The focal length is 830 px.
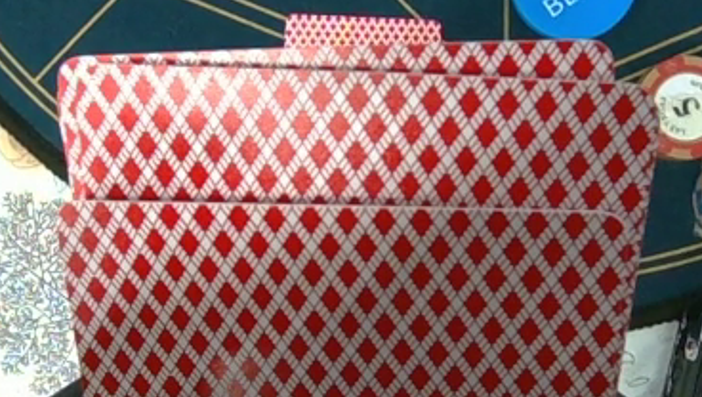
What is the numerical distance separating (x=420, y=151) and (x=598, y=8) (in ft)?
0.884

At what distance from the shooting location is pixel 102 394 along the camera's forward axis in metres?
0.098

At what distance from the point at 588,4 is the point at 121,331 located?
28.3 centimetres

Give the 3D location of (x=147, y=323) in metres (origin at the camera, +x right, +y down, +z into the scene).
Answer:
(-0.024, 0.015, 0.095)

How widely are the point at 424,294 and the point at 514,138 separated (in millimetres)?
20

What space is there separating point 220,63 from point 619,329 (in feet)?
0.174

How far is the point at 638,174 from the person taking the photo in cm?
8.9

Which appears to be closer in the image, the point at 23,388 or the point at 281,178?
the point at 281,178

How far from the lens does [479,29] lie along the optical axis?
1.116 feet

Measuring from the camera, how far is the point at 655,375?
339 millimetres

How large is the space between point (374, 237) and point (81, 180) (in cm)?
3.4

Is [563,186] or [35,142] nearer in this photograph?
[563,186]

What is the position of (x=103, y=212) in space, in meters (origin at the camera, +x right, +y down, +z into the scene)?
(-0.028, 0.002, 0.093)

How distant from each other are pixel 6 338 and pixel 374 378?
29.6 cm

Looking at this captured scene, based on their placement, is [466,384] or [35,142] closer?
[466,384]

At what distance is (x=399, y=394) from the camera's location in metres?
0.095

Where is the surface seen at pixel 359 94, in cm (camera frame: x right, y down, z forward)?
(0.1, -1.1, 9.0)

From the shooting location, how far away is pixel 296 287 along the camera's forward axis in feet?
0.305

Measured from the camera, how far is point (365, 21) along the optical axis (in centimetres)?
33.9

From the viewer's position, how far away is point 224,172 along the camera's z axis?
9.2cm

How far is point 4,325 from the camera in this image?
347 millimetres
